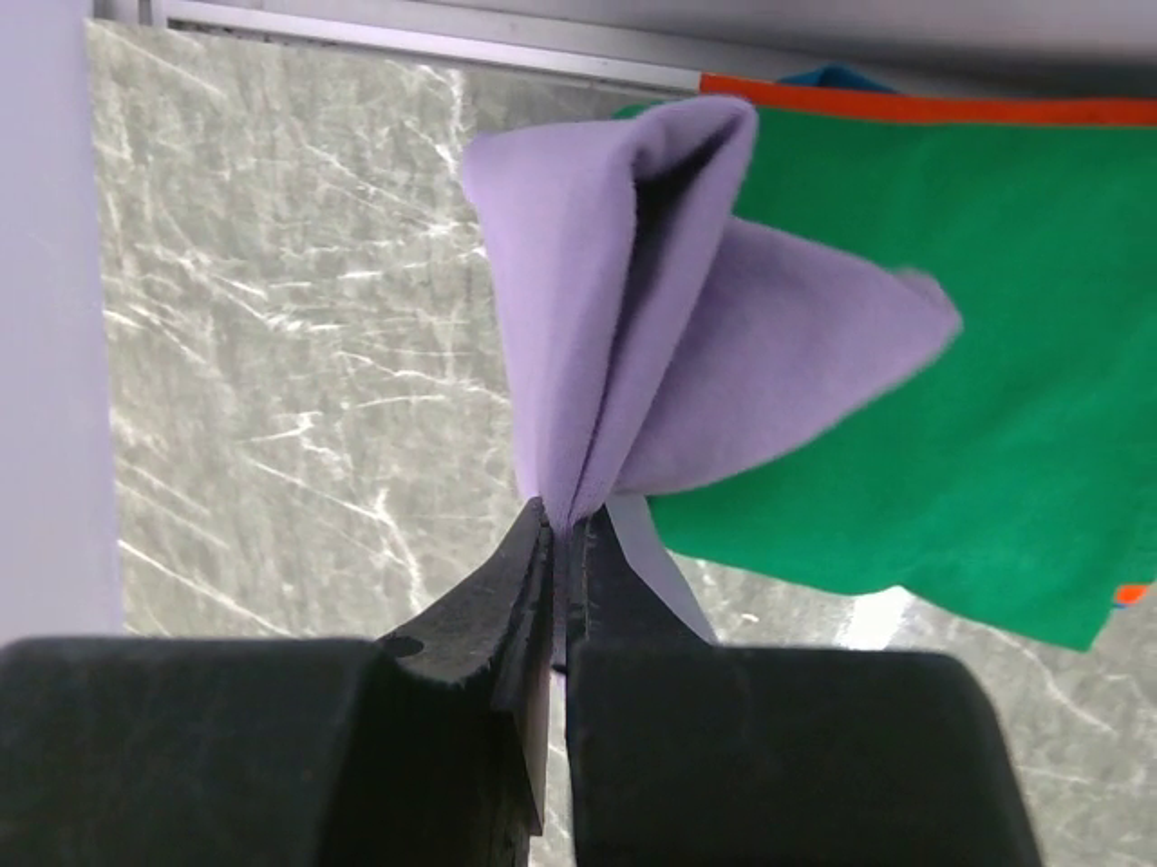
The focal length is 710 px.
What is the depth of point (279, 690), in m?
0.032
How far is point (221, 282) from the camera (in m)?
0.413
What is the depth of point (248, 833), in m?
0.029
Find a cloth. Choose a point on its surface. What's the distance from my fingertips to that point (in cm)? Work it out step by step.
Where the fingertips would meet: pixel (567, 518), depth ≈ 14.9 cm
Cloth: pixel (989, 488), depth ≈ 28.9 cm
Ahead = object depth - fingertip depth = 28.9 - 14.9 = 14.0 cm
Right of the fingertips ≈ 16.8 cm
Down from the fingertips ≈ 0.6 cm
Distance = sqrt(ahead^2 + right^2 + down^2) = sqrt(14.0^2 + 16.8^2 + 0.6^2) = 21.9 cm
